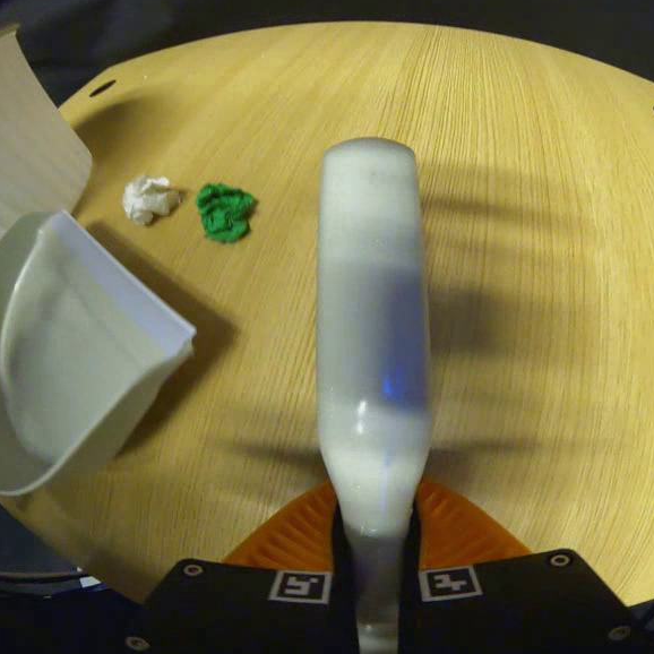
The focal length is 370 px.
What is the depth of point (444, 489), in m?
0.120
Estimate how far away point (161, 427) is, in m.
0.176
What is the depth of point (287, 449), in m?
0.167
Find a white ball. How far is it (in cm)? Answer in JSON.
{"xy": [151, 200], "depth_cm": 20.0}
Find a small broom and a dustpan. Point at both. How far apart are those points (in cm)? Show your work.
Small broom: at (370, 311), depth: about 10.1 cm
Dustpan: at (53, 356), depth: about 19.7 cm
Offset in the image plane: about 21.2 cm
Depth offset = 19.7 - 10.1 = 9.6 cm
Straight-line distance = sqrt(offset in the image plane^2 + depth offset^2) = sqrt(21.2^2 + 9.6^2) = 23.3 cm
